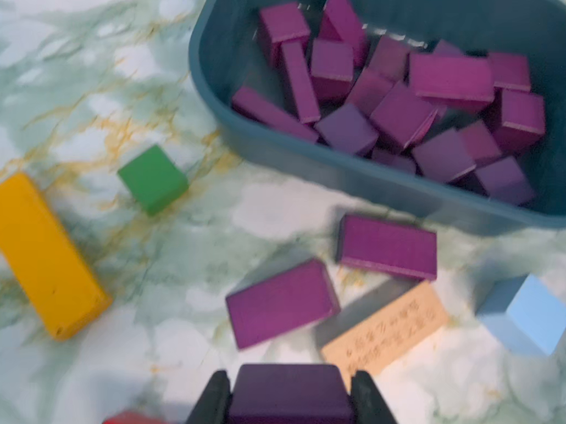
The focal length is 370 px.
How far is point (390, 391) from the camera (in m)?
0.209
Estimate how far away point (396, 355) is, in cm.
20.3
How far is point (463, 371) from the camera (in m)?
0.217
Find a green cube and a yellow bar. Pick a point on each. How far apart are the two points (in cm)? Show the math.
Green cube: pixel (151, 178), depth ≈ 22.3 cm
Yellow bar: pixel (40, 254), depth ≈ 19.9 cm
Difference across the image ≈ 6.5 cm
Depth difference = 22.3 - 19.9 = 2.4 cm
Straight-line distance = √(difference across the image² + depth difference²) = √(6.5² + 2.4²) = 6.9 cm
